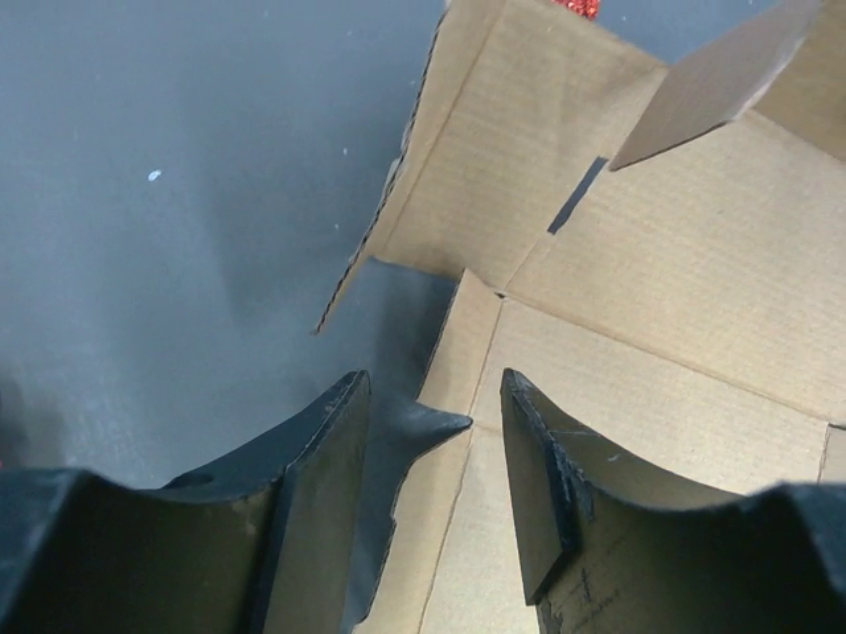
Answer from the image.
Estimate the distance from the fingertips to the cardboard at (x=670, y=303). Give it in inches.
4.0
